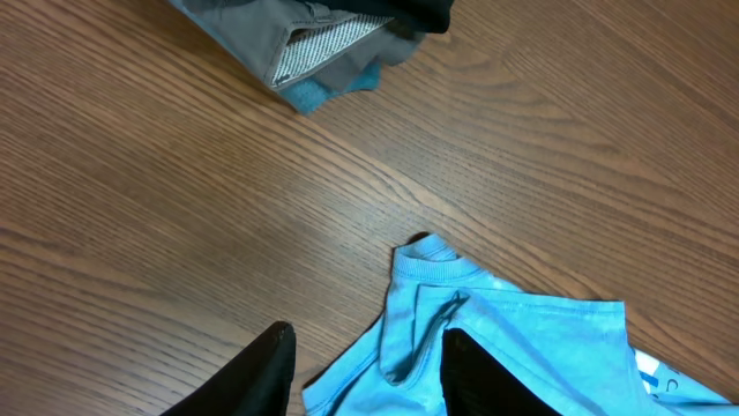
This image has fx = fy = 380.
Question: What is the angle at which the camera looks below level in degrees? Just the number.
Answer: 79

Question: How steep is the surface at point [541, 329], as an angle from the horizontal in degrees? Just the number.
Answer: 1

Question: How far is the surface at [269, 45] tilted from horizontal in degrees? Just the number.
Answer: 43

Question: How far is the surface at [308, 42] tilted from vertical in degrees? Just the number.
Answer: 78

